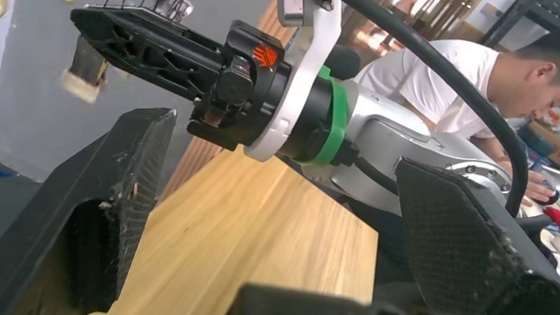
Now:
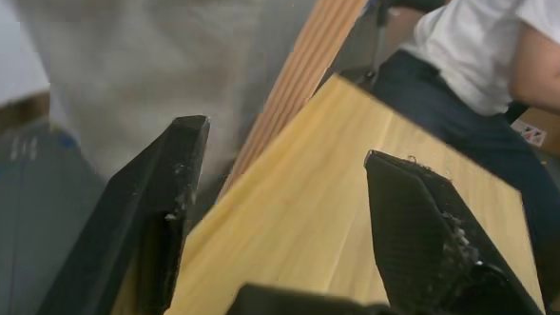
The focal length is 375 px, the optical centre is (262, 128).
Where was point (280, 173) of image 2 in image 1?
[185, 210]
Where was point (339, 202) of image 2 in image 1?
[227, 234]
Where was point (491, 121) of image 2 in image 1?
hidden
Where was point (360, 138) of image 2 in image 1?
[254, 186]
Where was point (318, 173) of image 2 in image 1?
[215, 212]
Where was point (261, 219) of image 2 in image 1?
[165, 244]
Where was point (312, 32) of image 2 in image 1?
hidden
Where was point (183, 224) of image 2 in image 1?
on the gripper
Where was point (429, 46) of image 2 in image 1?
hidden
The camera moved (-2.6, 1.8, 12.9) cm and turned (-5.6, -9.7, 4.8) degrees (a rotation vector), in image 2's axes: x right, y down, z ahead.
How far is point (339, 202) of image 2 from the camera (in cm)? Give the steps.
Same point in image 1: (227, 234)
Lens distortion: small
With the camera's turn undone = (227, 234) rotated by (5.6, 9.7, -4.8) degrees = (298, 195)
Shift in x = 298 - 339 = -41 px
Pixels from centre = 298 - 262 = 36 px
Depth = (focal length * move right - pixels from centre * move ahead) / shift = (375 * (-2.6) - 36 * 12.9) / (-41) = (-975 - 464.4) / (-41) = -1439.4 / (-41) = 35.1 cm
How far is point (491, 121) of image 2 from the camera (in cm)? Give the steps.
Same point in image 1: hidden, so can't triangulate
Depth by eye: about 100.3 cm
